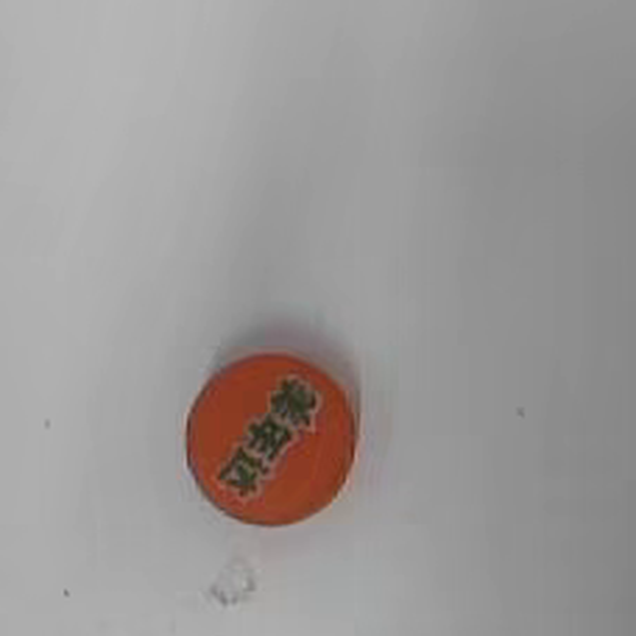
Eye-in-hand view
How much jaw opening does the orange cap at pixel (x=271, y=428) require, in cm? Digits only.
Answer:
2.8
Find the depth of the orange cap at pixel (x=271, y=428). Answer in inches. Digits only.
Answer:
8.9
